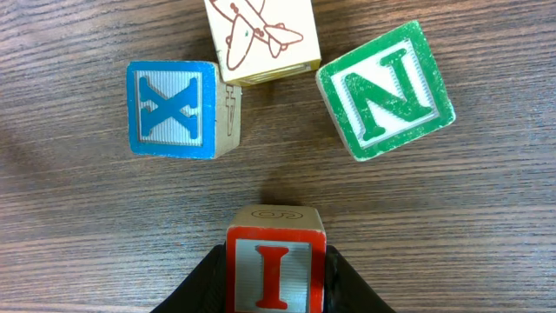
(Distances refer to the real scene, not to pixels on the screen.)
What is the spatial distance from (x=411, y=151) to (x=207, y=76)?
0.080 m

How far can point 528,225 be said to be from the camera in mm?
107

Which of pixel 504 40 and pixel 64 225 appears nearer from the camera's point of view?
pixel 504 40

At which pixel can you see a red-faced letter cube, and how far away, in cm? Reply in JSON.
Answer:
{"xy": [274, 274], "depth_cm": 8.3}

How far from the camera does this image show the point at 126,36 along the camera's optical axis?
11.6cm

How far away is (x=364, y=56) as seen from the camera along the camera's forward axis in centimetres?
7.7

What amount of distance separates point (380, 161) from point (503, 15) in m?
0.064

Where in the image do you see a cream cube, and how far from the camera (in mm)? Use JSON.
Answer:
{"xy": [260, 40], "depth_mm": 80}

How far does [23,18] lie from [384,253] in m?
0.184

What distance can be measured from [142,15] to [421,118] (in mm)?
112

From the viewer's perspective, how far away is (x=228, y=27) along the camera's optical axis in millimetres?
80

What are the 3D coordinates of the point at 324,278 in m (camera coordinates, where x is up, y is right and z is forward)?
(-0.037, 0.015, 0.084)

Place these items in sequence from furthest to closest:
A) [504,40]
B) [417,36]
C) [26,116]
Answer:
[26,116], [504,40], [417,36]

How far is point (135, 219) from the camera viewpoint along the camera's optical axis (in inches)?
5.16

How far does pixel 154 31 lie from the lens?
0.114 metres

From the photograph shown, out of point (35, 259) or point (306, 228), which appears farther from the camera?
point (35, 259)

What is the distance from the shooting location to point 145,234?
13.2cm

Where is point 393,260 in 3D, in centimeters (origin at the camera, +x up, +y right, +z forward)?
(-4.4, 5.0, 11.7)

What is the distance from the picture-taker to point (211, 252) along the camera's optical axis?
0.085 meters
